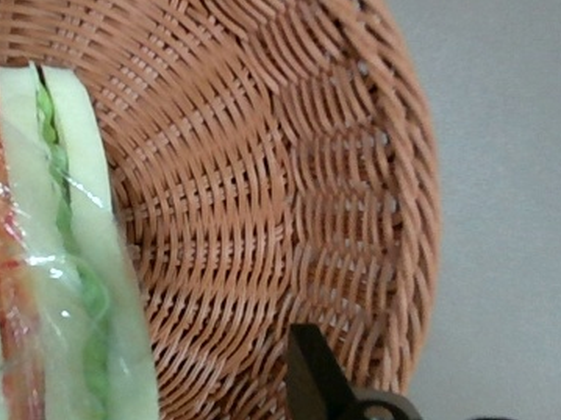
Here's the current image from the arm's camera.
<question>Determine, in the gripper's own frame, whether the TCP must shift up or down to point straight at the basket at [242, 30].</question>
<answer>up</answer>
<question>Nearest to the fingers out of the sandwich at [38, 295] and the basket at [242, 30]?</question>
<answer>the sandwich</answer>
